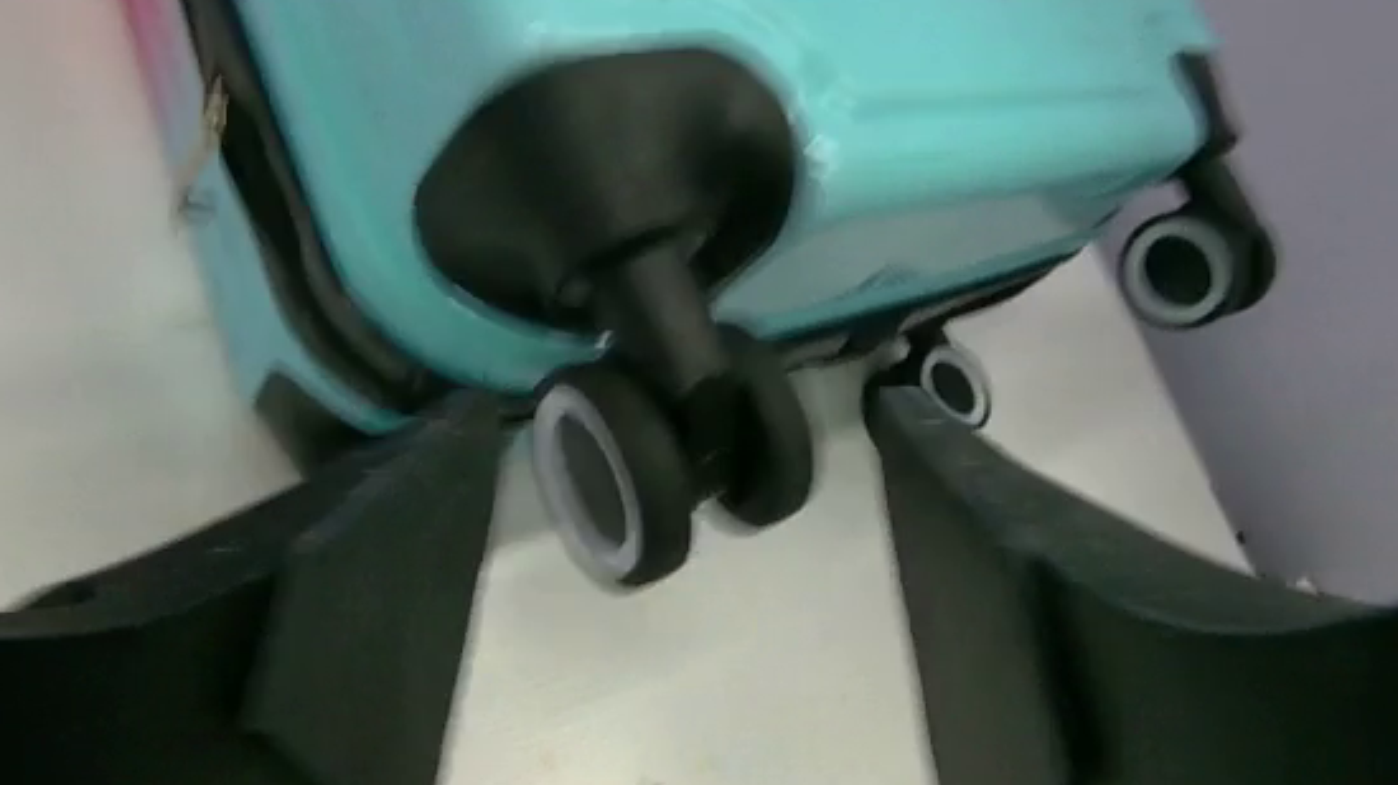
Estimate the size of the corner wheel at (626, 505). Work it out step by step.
Actual size ≈ 4.7 cm
Opposite edges: (562, 378), (661, 575)
Size in pixels = sqrt((661 - 562)^2 + (575 - 378)^2) = 220 px
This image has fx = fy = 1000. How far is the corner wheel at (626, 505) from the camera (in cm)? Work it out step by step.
Depth = focal length * actual size / size in pixels = 1000 * 4.7 / 220 = 21.4 cm
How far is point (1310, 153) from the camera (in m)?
0.716
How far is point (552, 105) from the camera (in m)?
0.212
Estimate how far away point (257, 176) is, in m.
0.278
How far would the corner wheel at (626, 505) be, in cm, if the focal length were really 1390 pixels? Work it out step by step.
Depth = focal length * actual size / size in pixels = 1390 * 4.7 / 220 = 29.7 cm
